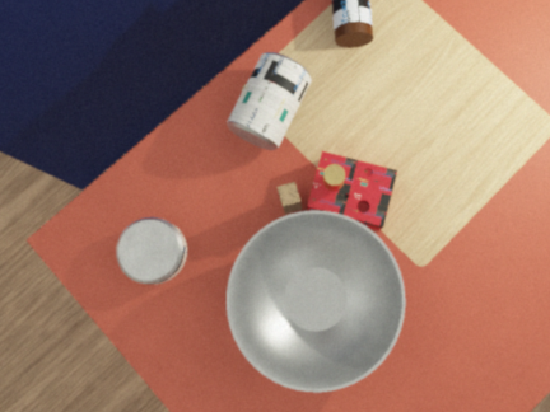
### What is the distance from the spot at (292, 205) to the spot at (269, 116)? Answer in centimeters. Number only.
11.5

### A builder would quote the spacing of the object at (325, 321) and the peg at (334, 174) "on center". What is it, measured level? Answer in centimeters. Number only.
14.9

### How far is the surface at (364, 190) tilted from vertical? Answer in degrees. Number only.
90

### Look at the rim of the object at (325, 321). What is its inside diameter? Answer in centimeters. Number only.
20.1

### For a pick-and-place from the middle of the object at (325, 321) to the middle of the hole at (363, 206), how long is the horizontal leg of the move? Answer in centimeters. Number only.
13.0

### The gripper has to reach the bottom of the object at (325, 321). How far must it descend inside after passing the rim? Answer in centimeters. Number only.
8.4

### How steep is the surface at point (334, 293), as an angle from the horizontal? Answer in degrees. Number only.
0

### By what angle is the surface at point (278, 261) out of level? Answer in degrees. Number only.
38

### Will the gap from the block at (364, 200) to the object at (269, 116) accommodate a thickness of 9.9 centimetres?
No

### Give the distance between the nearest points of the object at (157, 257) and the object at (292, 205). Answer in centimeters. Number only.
13.6

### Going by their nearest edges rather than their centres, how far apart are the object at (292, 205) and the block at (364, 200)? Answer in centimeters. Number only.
0.8

